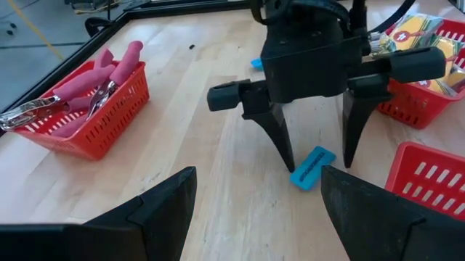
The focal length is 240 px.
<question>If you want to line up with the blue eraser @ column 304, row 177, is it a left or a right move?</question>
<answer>right</answer>
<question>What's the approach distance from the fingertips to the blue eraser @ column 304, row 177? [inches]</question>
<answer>about 3.9 inches</answer>
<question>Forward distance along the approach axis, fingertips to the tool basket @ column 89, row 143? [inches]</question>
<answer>about 6.0 inches</answer>
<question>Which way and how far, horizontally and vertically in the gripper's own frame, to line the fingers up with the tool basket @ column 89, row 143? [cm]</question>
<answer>17.8 centimeters to the left / 4.8 centimeters down</answer>
